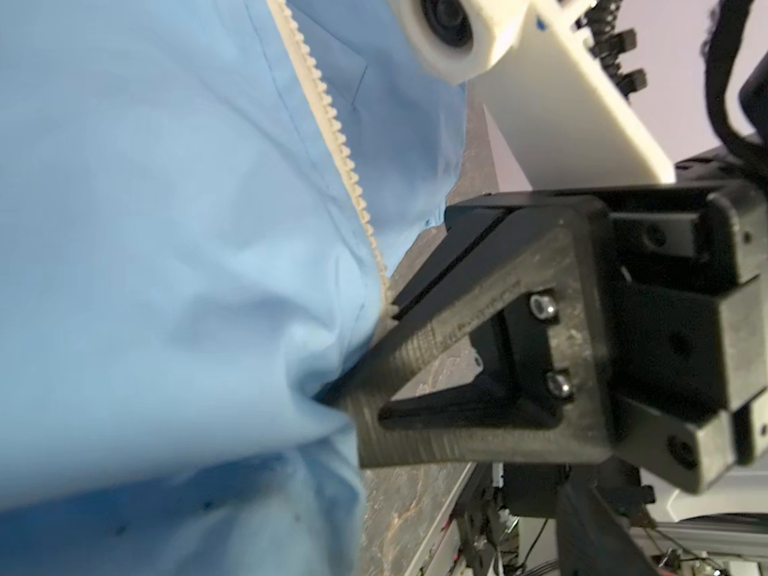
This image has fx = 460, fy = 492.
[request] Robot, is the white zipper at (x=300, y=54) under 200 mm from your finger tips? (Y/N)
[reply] Y
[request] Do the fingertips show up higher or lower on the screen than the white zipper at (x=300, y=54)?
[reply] lower
